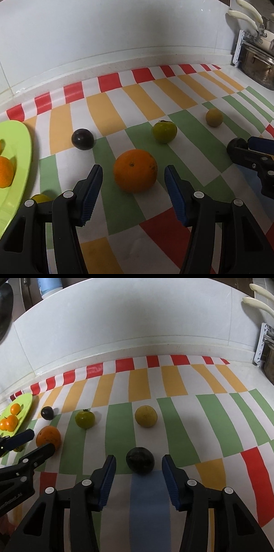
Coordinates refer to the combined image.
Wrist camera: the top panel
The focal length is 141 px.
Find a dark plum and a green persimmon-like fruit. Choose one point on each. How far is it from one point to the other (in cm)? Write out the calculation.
Dark plum: at (82, 139), depth ≈ 15.5 cm
Green persimmon-like fruit: at (164, 131), depth ≈ 16.0 cm
Difference in the image plane ≈ 9.5 cm
Depth difference = 16.0 - 15.5 = 0.5 cm
Distance = sqrt(difference in the image plane^2 + depth difference^2) = sqrt(9.5^2 + 0.5^2) = 9.5 cm
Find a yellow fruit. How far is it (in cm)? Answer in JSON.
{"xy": [214, 118], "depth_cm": 17.9}
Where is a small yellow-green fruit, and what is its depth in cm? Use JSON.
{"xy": [40, 198], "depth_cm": 10.2}
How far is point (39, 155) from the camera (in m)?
0.16
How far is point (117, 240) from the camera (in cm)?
9.7
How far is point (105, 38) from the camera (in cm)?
22.9
